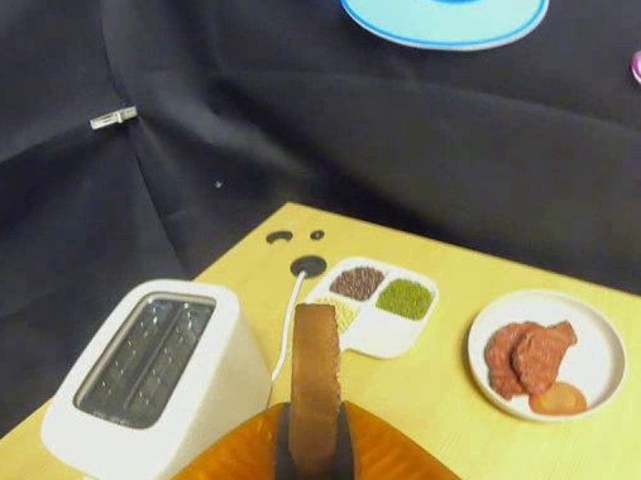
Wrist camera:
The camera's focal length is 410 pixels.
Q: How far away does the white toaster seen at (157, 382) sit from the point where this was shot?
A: 278 mm from the camera.
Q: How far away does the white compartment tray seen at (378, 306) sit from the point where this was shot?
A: 535 mm from the camera.
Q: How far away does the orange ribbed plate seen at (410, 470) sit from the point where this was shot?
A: 93 mm from the camera.
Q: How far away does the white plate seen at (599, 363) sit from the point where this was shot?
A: 410 mm from the camera.
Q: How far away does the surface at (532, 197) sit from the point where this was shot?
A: 563 mm from the camera.
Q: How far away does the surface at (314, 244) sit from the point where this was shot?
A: 704 mm from the camera.
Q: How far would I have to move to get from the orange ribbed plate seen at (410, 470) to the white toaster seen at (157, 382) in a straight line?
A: They're about 242 mm apart.
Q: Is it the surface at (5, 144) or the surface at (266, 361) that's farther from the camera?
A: That would be the surface at (5, 144).
